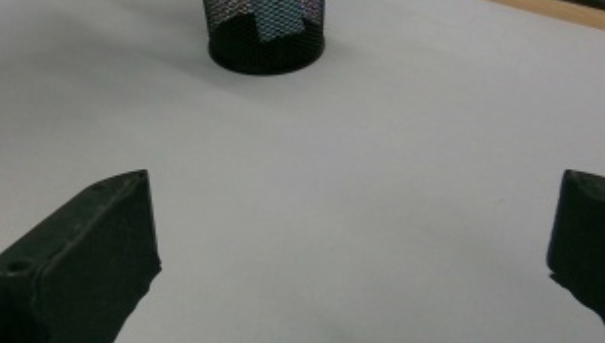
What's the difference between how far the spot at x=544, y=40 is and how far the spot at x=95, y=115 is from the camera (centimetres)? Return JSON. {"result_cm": 5.9}
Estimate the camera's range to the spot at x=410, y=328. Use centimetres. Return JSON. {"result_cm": 15.8}
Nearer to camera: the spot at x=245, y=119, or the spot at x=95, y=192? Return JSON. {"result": "spot at x=95, y=192"}
